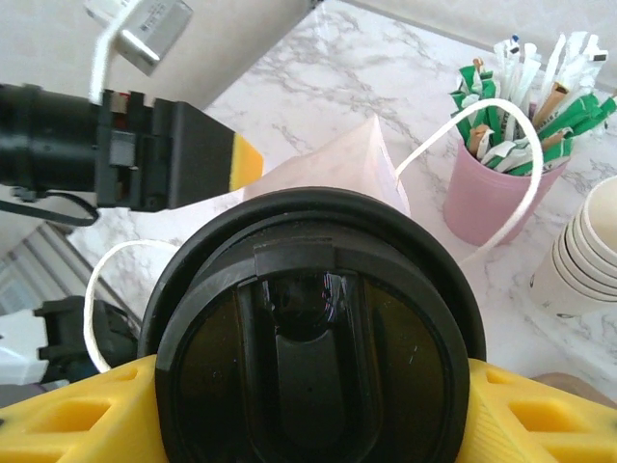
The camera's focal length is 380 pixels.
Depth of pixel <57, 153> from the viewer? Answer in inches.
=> 8.1in
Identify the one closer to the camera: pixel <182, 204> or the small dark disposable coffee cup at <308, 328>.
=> the small dark disposable coffee cup at <308, 328>
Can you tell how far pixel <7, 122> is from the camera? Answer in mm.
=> 195mm
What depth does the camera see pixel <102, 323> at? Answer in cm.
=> 43.4cm
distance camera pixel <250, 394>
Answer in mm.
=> 80mm
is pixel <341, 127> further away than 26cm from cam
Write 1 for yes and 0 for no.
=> 1
